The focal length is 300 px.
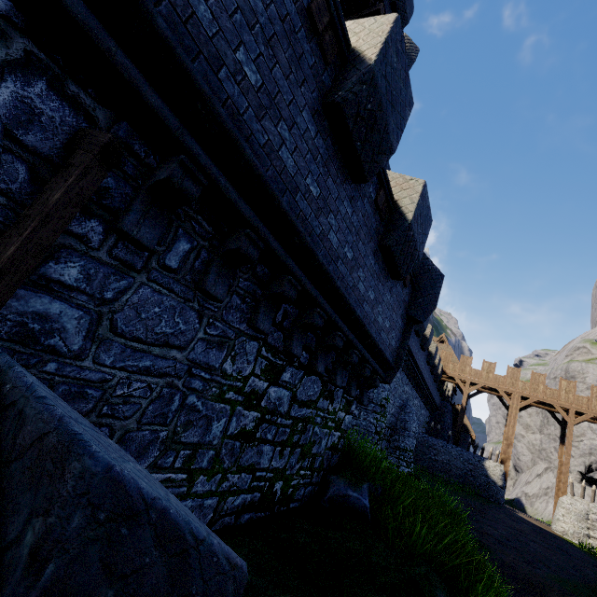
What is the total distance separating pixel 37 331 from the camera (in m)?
2.26

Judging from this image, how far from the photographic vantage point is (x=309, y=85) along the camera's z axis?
363 centimetres

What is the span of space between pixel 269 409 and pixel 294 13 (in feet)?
16.8

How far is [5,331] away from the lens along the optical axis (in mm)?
2111

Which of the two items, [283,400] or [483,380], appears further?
[483,380]

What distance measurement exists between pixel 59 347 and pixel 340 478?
618cm

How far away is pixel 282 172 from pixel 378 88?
1.92 meters

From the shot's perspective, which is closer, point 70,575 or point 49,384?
point 70,575

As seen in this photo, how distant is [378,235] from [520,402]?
33.8 m

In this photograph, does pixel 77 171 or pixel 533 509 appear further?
pixel 533 509

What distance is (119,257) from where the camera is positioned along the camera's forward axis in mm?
2646

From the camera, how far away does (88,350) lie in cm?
256

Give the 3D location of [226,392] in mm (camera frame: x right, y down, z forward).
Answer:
(-959, 1244, 3961)

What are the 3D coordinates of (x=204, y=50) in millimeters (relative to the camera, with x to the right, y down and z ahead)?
(-780, -2061, 2484)

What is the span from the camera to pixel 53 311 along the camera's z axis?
232cm

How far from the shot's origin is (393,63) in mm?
4223

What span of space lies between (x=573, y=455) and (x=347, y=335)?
61749 mm

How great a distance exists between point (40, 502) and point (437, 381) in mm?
35242

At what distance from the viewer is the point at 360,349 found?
6445 mm

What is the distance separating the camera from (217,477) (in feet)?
13.4

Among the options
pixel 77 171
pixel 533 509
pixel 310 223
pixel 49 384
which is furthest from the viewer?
pixel 533 509

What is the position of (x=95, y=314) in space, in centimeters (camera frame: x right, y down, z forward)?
(-174, 14, 256)

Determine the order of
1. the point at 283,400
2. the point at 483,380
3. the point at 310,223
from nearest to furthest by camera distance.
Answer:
1. the point at 310,223
2. the point at 283,400
3. the point at 483,380
